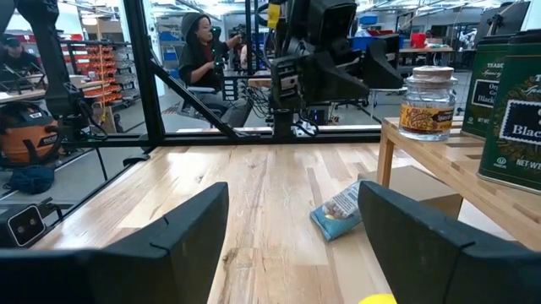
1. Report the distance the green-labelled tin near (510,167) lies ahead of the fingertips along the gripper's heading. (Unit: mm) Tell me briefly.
Approx. 48 mm.
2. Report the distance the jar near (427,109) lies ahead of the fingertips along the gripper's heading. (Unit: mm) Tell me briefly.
Approx. 136 mm.
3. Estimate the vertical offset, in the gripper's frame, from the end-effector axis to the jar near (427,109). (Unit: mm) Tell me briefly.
8 mm up relative to the gripper axis.
